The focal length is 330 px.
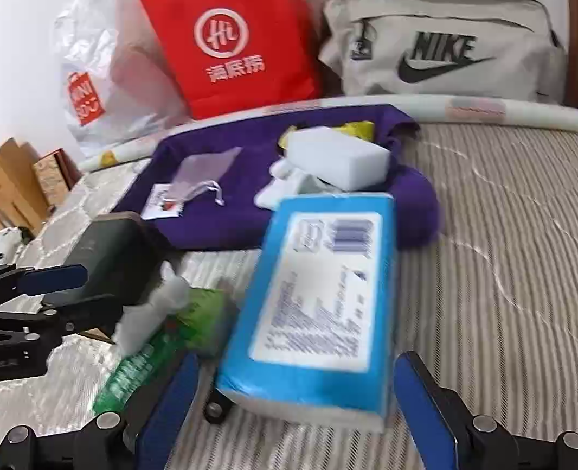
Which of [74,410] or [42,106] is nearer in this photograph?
[74,410]

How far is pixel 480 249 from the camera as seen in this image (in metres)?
0.253

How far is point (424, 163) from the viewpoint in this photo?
1.157 ft

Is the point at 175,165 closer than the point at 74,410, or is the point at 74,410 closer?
the point at 74,410

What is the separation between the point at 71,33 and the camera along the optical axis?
42.5cm

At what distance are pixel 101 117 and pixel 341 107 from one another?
41.7 cm

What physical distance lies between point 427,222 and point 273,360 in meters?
0.166

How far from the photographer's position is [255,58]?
46.5 cm

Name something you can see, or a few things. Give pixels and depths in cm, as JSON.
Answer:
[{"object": "blue tissue pack", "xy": [321, 300], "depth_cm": 18.7}]

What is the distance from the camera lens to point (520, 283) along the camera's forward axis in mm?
220

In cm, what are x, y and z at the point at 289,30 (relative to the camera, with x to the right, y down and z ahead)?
(-0.1, -30.2, 42.6)

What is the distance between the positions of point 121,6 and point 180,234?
0.443 metres

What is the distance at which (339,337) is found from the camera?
0.169 m

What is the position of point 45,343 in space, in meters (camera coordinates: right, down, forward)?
(-0.119, 0.049, 0.124)

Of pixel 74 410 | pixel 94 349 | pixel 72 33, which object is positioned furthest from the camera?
pixel 72 33

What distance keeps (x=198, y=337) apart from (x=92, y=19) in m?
0.559

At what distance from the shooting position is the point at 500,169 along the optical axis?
1.040 feet

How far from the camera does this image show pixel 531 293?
211 mm
